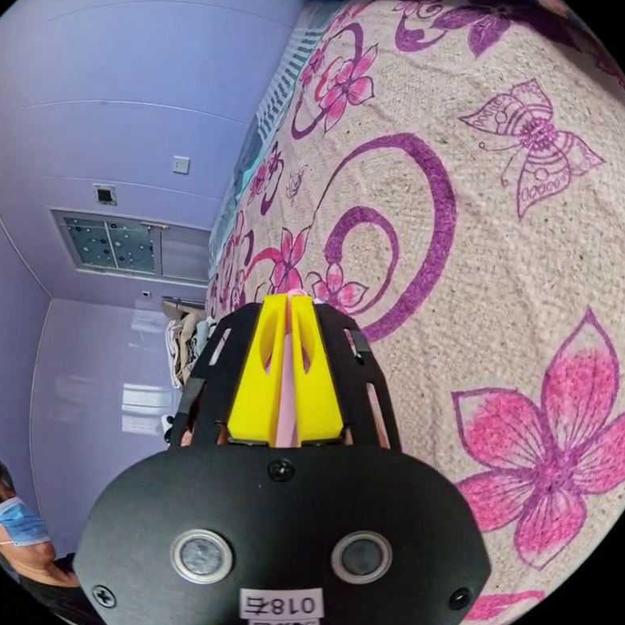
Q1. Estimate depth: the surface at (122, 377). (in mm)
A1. 1867 millimeters.

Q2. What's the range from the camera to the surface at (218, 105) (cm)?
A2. 68.7 centimeters.

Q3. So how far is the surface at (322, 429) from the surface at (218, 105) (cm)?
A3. 121.6 centimeters.

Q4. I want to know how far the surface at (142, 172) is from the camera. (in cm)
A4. 86.4 centimeters.

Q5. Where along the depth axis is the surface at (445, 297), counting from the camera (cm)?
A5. 12.1 centimeters.

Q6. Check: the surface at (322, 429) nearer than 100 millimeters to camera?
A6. Yes.

